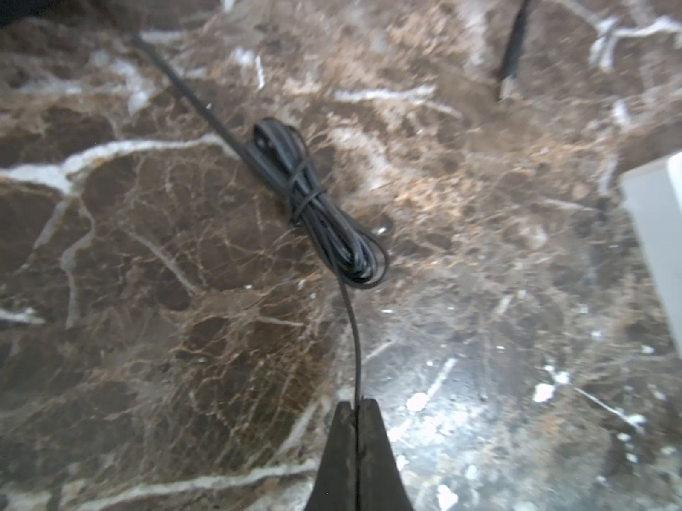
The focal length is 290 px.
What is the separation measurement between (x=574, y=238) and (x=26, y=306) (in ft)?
0.754

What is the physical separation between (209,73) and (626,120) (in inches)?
8.46

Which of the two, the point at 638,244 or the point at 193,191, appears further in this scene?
the point at 638,244

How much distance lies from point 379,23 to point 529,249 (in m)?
0.123

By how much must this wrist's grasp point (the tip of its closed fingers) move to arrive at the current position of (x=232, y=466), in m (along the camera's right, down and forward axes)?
(-0.044, 0.022, 0.014)

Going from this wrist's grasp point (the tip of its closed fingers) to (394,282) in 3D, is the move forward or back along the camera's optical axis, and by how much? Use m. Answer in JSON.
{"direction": "forward", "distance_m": 0.029}

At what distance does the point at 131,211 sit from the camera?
109 millimetres

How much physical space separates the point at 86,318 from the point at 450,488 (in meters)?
0.154

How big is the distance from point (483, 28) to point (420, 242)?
10.9cm

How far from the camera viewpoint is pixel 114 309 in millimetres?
106

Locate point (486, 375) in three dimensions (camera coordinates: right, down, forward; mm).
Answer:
(66, 51, 126)

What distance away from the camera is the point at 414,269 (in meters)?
0.125

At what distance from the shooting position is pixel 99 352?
0.104 m

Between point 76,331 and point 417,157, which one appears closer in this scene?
point 76,331

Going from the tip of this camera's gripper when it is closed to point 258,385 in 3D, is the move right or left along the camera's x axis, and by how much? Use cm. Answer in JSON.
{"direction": "left", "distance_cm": 3.5}

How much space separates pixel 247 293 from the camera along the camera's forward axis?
113mm

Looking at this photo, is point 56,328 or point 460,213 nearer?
point 56,328

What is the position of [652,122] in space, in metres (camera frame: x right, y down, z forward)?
(0.179, -0.071, 0.155)

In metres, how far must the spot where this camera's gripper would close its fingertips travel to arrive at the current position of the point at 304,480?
0.039

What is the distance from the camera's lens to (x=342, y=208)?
12.2 centimetres

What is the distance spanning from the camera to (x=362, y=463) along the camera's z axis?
67mm

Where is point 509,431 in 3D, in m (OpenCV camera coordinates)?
(0.076, 0.074, 0.126)

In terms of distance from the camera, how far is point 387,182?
0.126 m

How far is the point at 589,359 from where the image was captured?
0.446 feet

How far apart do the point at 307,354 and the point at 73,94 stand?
125mm
